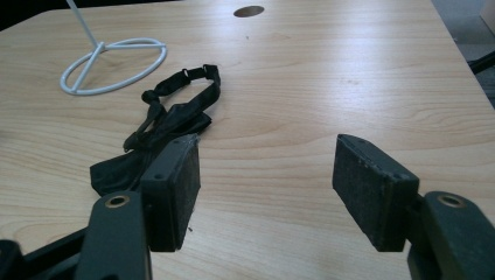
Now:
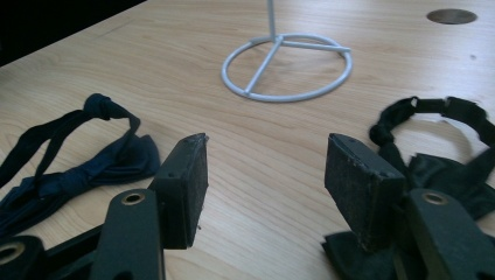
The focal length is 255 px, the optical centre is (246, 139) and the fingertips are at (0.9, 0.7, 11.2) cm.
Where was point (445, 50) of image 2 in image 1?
[233, 36]
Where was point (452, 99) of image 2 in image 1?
[206, 66]
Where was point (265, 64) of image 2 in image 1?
[88, 66]
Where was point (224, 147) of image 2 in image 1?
[47, 133]
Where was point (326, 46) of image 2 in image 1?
[148, 44]
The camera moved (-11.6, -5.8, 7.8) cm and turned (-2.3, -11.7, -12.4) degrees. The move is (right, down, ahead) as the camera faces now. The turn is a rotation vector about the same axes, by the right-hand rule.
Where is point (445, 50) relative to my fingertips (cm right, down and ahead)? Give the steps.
Match in image 1: (233, 36)
Lens distortion: small
Without the rotation = (233, 36) rotated by (2.3, 11.7, 12.4) degrees = (310, 27)
Parallax in x = 310 - 445 = -135 px
Pixels from centre = 310 - 246 = 64 px
Depth = (focal length * move right - pixels from centre * move ahead) / parallax = (255 * (-11.6) - 64 * 7.8) / (-135) = (-2958 - 499.2) / (-135) = -3457.2 / (-135) = 25.6 cm
Right of the camera ~ 20.2 cm
Down from the camera ~ -9.1 cm
Offset = (right, down, depth) - fingertips = (20.2, -9.1, 25.6) - (0.9, 0.7, 11.2) = (19.3, -9.8, 14.4) cm
Between the fingers? no
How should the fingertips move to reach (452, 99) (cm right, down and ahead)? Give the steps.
Match in image 1: (206, 66)
Lens distortion: small
Without the rotation = (206, 66) rotated by (2.3, 11.7, 12.4) degrees = (276, 54)
Parallax in x = 276 - 452 = -176 px
Pixels from centre = 276 - 246 = 30 px
Depth = (focal length * move right - pixels from centre * move ahead) / parallax = (255 * (-11.6) - 30 * 7.8) / (-176) = (-2958 - 234) / (-176) = -3192 / (-176) = 18.1 cm
Right of the camera ~ 14.8 cm
Down from the camera ~ -2.9 cm
Offset = (right, down, depth) - fingertips = (14.8, -2.9, 18.1) - (0.9, 0.7, 11.2) = (13.9, -3.6, 6.9) cm
Between the fingers? no
